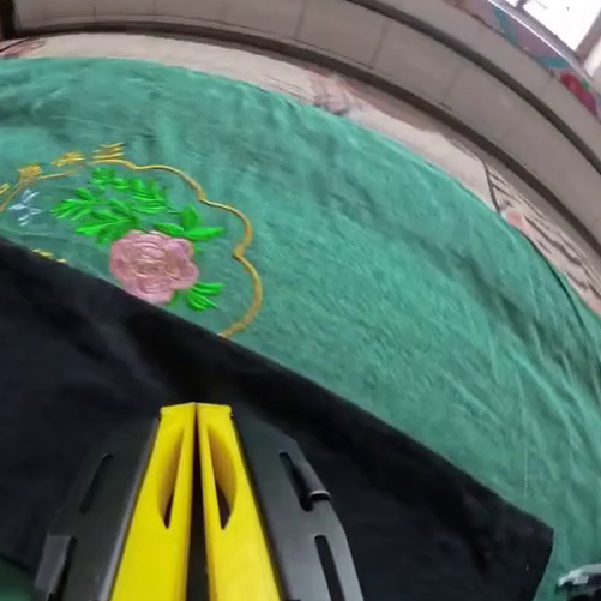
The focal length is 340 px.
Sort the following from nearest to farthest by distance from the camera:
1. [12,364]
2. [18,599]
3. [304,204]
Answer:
[18,599]
[12,364]
[304,204]

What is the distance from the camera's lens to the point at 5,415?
0.174 metres

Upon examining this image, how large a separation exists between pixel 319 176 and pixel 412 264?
0.158 meters

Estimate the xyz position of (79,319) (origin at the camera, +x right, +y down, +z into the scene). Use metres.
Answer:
(-0.179, 0.005, 0.242)

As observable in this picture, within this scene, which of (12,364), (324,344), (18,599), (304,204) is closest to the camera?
(18,599)

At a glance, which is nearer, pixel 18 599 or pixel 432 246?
pixel 18 599

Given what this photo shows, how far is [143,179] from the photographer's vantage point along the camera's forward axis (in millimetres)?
363

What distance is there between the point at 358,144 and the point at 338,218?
18.8 centimetres

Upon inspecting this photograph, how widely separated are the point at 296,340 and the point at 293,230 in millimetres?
137

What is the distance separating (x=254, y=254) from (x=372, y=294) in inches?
4.86

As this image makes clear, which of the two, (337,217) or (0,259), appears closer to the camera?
(0,259)

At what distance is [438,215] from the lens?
49.1 cm

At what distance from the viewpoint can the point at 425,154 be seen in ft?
2.168

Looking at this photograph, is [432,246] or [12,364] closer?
[12,364]

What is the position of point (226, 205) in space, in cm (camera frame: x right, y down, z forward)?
(-7.6, -10.6, 37.1)

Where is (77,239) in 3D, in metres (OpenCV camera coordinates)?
(-0.211, -0.076, 0.292)

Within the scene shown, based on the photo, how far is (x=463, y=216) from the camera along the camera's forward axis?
0.517 m

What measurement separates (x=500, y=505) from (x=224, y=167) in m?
0.481

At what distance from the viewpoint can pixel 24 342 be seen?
0.705 ft

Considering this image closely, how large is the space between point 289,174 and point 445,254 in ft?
0.720

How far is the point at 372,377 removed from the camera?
0.978 ft

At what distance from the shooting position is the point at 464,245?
18.84 inches

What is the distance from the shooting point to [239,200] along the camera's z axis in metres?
0.382
